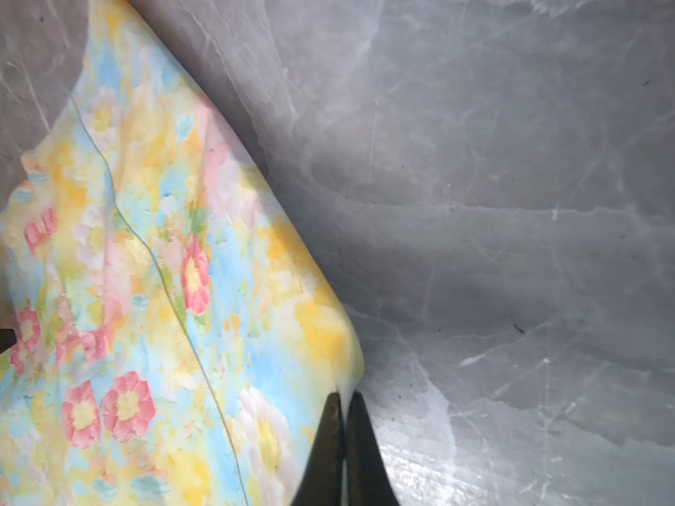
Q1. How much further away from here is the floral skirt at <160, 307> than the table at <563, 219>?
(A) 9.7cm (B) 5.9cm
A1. A

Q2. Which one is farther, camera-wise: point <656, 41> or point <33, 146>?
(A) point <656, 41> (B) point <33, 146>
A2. B

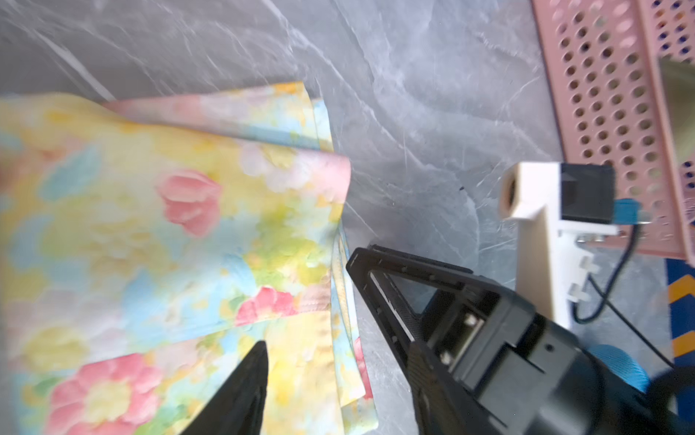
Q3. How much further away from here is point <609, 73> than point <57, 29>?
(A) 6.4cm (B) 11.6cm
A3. B

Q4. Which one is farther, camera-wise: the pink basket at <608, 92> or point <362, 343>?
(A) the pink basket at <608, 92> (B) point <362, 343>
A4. A

